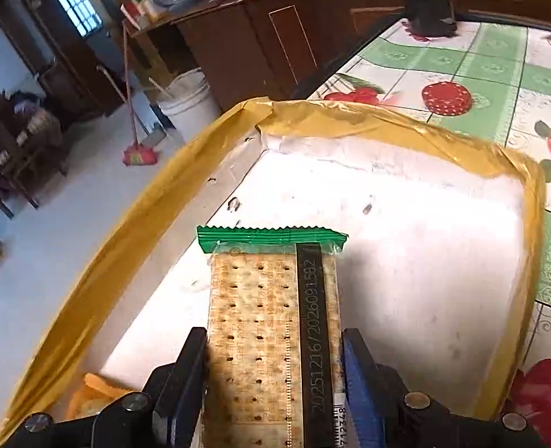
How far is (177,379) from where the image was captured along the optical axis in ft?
0.281

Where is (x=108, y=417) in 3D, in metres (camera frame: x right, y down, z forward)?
(-0.041, 0.046, 0.066)

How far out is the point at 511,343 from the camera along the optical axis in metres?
0.090

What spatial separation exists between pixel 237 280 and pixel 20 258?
2654 millimetres

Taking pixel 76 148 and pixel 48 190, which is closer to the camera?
pixel 48 190

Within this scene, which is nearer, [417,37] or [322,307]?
[322,307]

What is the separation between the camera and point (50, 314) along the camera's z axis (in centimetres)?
146.8

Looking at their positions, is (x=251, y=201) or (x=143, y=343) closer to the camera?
(x=143, y=343)

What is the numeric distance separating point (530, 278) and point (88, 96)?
12.473ft

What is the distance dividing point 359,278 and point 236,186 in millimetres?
107

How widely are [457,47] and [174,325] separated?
1.186ft

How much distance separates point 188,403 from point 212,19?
4.652 ft

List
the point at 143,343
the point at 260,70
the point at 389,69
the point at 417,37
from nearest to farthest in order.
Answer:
the point at 143,343, the point at 389,69, the point at 417,37, the point at 260,70

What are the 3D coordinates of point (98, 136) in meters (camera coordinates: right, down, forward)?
(-1.643, -0.843, 2.845)

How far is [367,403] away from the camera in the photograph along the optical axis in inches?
3.03

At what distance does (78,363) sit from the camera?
164 millimetres

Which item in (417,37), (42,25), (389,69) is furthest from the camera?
(42,25)

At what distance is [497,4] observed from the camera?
0.679 m

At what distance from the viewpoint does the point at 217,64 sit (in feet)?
4.562

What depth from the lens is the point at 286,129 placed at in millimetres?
215

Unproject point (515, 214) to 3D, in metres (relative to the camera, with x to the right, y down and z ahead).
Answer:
(0.123, -0.007, 0.146)

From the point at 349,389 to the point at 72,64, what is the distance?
3704mm

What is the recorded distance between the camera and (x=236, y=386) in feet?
0.330
